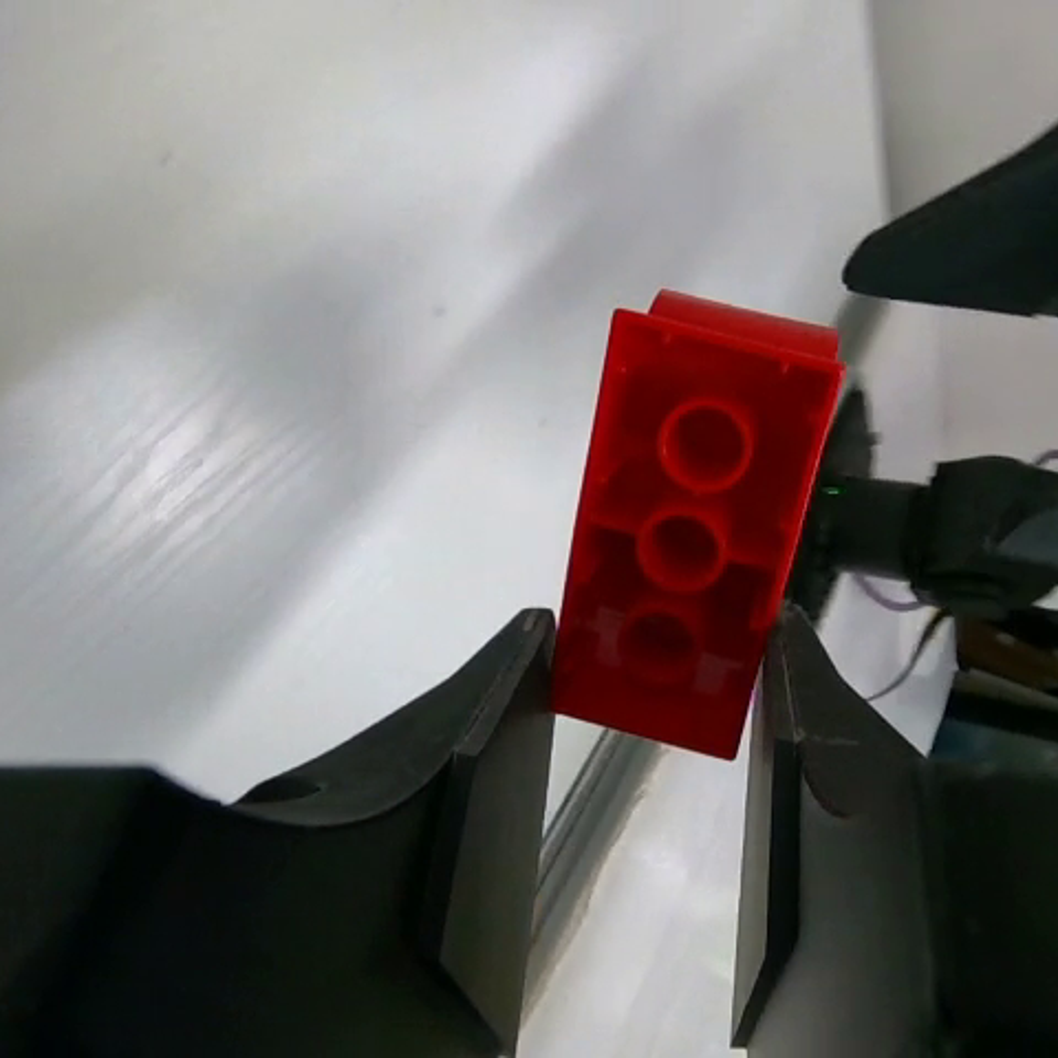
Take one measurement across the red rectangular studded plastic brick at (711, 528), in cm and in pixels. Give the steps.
Actual size ≈ 3.1 cm
Opposite edges: (581, 498), (794, 547)
Size in pixels = √((794 - 581)² + (547 - 498)²) = 219 px
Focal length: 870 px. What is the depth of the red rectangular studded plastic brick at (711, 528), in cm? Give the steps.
Depth = focal length × actual size / size in pixels = 870 × 3.1 / 219 = 12.3 cm
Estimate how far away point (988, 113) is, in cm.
60.5
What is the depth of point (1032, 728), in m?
4.026
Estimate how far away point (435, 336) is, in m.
0.260
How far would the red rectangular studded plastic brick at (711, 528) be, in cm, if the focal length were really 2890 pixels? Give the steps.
Depth = focal length × actual size / size in pixels = 2890 × 3.1 / 219 = 40.9 cm
